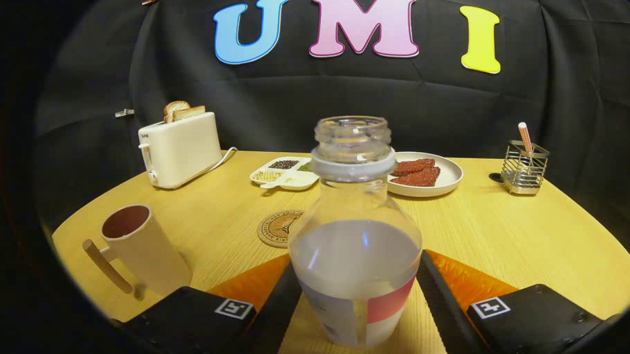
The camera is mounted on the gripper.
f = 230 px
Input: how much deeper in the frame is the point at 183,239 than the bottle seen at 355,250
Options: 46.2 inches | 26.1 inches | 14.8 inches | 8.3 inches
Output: 8.3 inches
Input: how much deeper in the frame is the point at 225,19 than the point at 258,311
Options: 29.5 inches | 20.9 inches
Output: 20.9 inches
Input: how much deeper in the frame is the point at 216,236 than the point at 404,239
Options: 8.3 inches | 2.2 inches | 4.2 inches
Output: 8.3 inches
